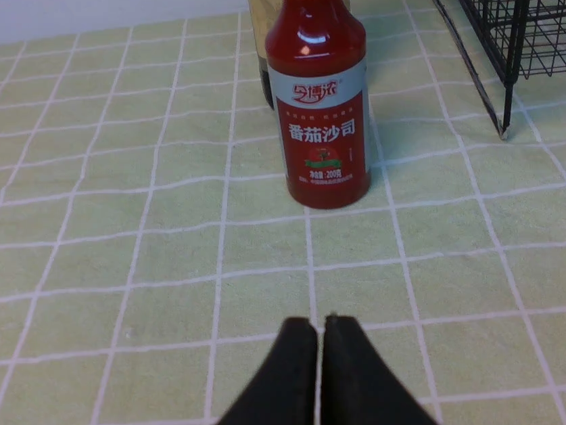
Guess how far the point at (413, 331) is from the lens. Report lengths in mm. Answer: Depth: 279 mm.
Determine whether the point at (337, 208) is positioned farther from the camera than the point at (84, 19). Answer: nope
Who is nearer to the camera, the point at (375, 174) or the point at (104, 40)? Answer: The point at (375, 174) is in front.
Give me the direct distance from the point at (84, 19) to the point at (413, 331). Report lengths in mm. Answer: About 422 mm apart.
